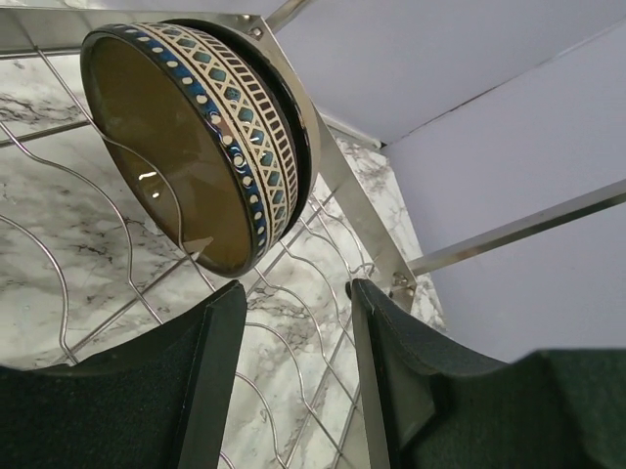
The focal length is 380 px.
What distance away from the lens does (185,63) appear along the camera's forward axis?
122 mm

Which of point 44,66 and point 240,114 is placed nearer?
point 240,114

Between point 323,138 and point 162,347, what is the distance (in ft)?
0.95

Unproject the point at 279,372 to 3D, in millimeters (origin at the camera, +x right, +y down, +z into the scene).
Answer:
(-29, 103, 297)

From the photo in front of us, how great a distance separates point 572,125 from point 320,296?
50.1 cm

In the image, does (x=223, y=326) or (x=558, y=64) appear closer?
(x=223, y=326)

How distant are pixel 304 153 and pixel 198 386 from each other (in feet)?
0.34

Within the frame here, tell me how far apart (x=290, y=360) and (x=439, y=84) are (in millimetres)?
481

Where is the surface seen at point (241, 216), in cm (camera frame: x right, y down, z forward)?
(-2.8, -0.9, 14.1)

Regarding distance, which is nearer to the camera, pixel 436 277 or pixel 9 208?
pixel 9 208

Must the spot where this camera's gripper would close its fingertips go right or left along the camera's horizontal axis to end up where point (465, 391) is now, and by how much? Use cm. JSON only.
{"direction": "right", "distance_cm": 2.5}

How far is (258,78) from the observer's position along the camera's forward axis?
14.2 centimetres

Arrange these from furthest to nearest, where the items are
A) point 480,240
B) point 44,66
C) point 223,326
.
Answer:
point 480,240
point 44,66
point 223,326

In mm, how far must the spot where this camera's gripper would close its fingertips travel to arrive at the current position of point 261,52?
94

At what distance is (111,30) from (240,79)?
0.05m

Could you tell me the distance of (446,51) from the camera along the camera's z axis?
0.50 m

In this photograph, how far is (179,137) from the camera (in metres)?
0.18

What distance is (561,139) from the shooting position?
0.59 m

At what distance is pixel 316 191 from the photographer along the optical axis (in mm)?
444

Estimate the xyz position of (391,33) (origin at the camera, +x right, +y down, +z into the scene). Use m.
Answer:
(0.086, -0.237, 0.437)

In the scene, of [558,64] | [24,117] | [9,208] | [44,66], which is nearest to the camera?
[9,208]

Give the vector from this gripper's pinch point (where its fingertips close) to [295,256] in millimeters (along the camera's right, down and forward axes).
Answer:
(-12, -2, 216)

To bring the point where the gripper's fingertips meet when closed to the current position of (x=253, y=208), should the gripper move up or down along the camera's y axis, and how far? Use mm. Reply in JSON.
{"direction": "up", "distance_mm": 29}

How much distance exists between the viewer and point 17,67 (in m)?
0.22

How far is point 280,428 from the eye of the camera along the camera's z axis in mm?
278

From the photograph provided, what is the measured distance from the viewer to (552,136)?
601 mm

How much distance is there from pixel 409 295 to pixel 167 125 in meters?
0.28
